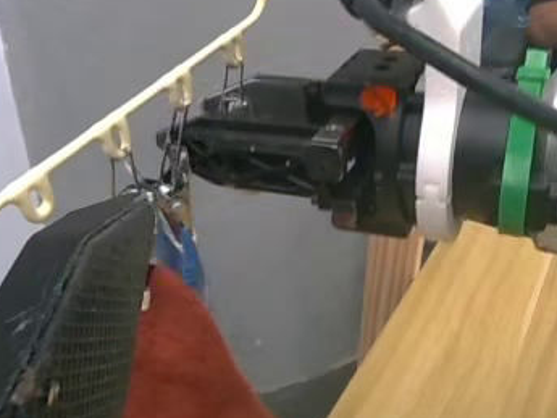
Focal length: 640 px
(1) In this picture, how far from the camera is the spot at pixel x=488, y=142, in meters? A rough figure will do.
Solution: 0.19
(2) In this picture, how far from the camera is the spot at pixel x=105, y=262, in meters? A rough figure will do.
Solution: 0.08
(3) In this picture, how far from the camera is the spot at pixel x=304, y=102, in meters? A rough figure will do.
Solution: 0.21
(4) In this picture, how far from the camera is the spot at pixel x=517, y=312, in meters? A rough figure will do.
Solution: 0.49
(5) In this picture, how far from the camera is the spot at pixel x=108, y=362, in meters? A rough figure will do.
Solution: 0.08
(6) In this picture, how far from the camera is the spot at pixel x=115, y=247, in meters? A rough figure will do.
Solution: 0.08
